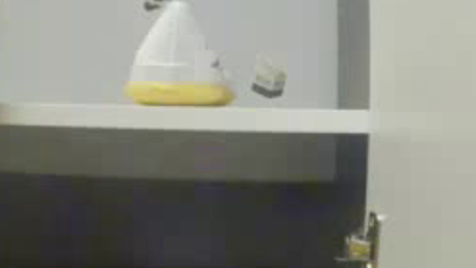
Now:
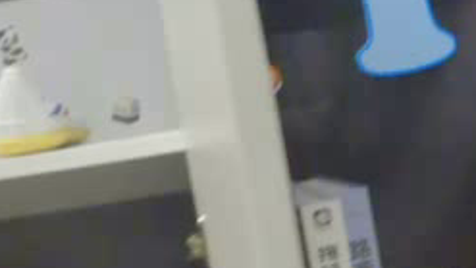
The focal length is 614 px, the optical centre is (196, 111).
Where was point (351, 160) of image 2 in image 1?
out of view
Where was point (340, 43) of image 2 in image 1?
out of view
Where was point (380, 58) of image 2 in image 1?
out of view
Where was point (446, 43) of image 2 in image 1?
out of view
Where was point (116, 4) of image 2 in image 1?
out of view
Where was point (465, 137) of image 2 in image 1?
out of view
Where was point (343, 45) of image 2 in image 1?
out of view
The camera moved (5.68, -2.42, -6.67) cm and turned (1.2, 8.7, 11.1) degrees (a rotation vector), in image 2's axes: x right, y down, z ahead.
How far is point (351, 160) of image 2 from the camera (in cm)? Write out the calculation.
Same point in image 1: out of view, so can't triangulate
Depth by eye ≈ 91.5 cm
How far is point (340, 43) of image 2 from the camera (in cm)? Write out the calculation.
Same point in image 1: out of view, so can't triangulate
Depth by eye ≈ 91.2 cm
